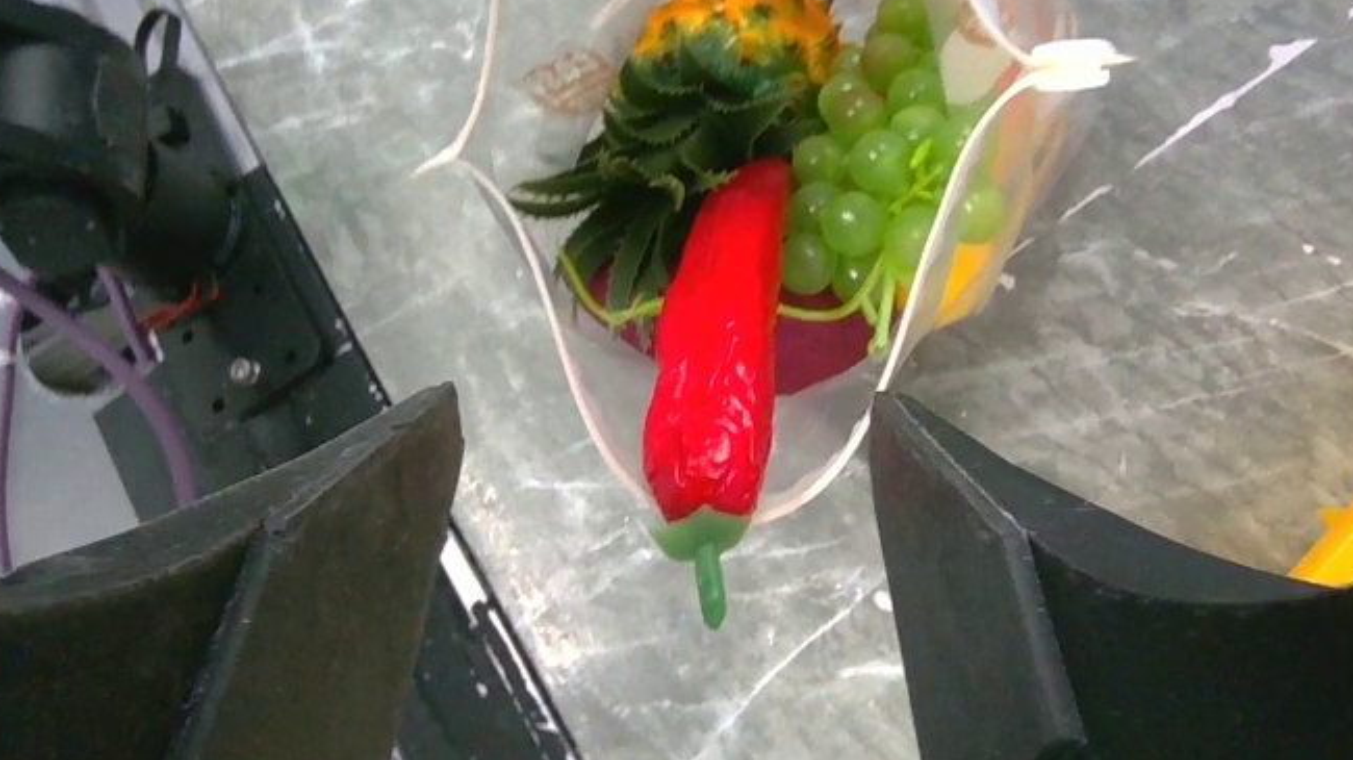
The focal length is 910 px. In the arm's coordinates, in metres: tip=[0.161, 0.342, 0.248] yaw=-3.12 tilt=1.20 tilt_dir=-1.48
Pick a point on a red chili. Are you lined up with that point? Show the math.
Red chili: pixel (706, 429)
Going straight down, the gripper lands at: (711, 451)
Error right in the picture: about -0.001 m
Error up in the picture: about 0.004 m
Picture right, in the arm's axes = (cos(yaw), sin(yaw)) = (cos(-3.12), sin(-3.12)) = (-1.000, -0.022)
Picture up, in the arm's axes = (-sin(yaw), cos(yaw)) = (0.022, -1.000)
Move = error right * picture right + error up * picture up = -0.001 * (-1.000, -0.022) + 0.004 * (0.022, -1.000) = (0.001, -0.004) m
Target = tip + move = (0.161, 0.342) + (0.001, -0.004) = (0.162, 0.338) m
Distance to move = sqrt(0.001^2 + (-0.004)^2) = 0.004 m
Lined up (within 0.02 m)? 0.004 < 0.02, so yes
